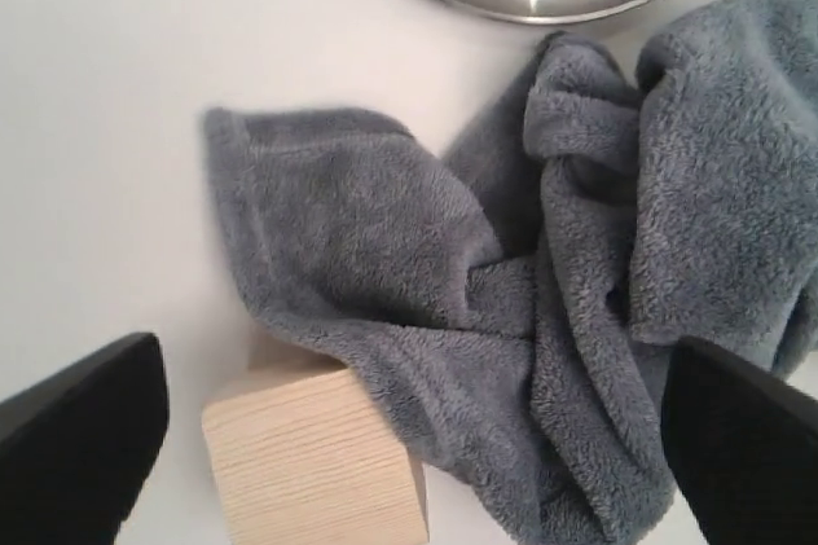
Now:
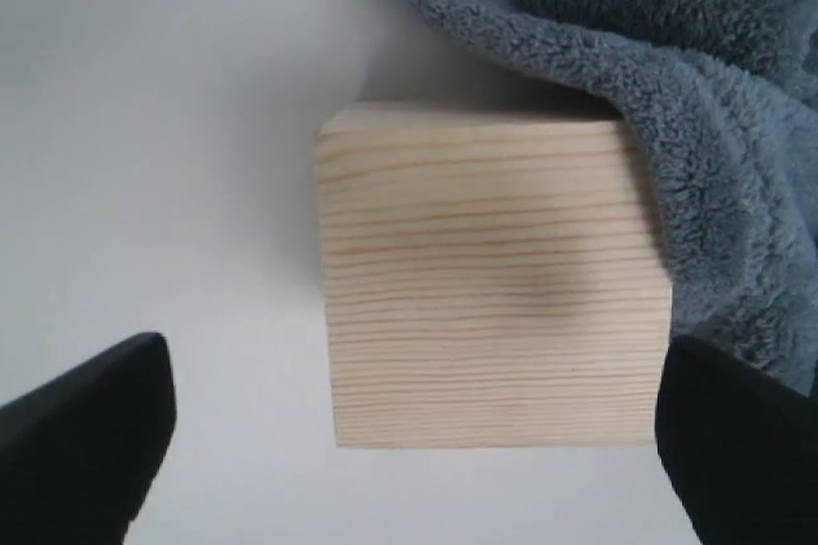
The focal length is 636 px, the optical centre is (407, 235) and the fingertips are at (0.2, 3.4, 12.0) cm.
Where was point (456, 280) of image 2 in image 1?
[291, 470]
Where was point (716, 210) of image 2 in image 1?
[401, 403]
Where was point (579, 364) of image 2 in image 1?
[369, 504]
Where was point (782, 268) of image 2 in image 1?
[455, 424]
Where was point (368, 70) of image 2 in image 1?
[251, 344]
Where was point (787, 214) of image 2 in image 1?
[447, 395]
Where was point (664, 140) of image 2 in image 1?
[364, 376]
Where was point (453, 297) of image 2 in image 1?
[291, 479]
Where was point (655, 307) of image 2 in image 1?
[399, 460]
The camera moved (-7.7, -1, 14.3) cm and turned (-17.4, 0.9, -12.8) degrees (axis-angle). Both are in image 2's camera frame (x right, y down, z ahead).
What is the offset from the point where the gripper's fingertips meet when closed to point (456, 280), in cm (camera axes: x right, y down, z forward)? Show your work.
In image 1: (291, 470)
Lens distortion: small
Corrected for the turn = (291, 470) rotated by (17.4, -0.9, 12.8) degrees = (262, 239)
Shift in x = 262 - 456 = -194 px
Pixels from centre = 262 - 407 = -145 px
Depth = (focal length * move right - pixels from centre * move ahead) / shift = (636 * (-7.7) - (-145) * 14.3) / (-194) = (-4897.2 - (-2073.5)) / (-194) = -2823.7 / (-194) = 14.6 cm
Right of the camera = (x - centre x) * depth / focal length = (456 - 407) * 14.6 / 636 = 1.1 cm
Down from the camera = (y - centre y) * depth / focal length = (280 - 235) * 14.6 / 636 = 1.0 cm
From the fingertips = (right, down, depth) - fingertips = (1.1, 1.0, 14.6) - (0.2, 3.4, 12.0) = (0.9, -2.4, 2.6) cm
If I closed now, would that point be between the fingertips? no
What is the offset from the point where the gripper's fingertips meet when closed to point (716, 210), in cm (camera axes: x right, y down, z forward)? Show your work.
In image 1: (401, 403)
Lens distortion: small
Corrected for the turn = (401, 403) rotated by (17.4, -0.9, 12.8) degrees = (377, 201)
Shift in x = 377 - 716 = -339 px
Pixels from centre = 377 - 407 = -30 px
Depth = (focal length * move right - pixels from centre * move ahead) / shift = (636 * (-7.7) - (-30) * 14.3) / (-339) = (-4897.2 - (-429)) / (-339) = -4468.2 / (-339) = 13.2 cm
Right of the camera = (x - centre x) * depth / focal length = (716 - 407) * 13.2 / 636 = 6.4 cm
Down from the camera = (y - centre y) * depth / focal length = (210 - 235) * 13.2 / 636 = -0.5 cm
From the fingertips = (right, down, depth) - fingertips = (6.4, -0.5, 13.2) - (0.2, 3.4, 12.0) = (6.2, -3.9, 1.2) cm
If I closed now, would that point be between the fingertips? no
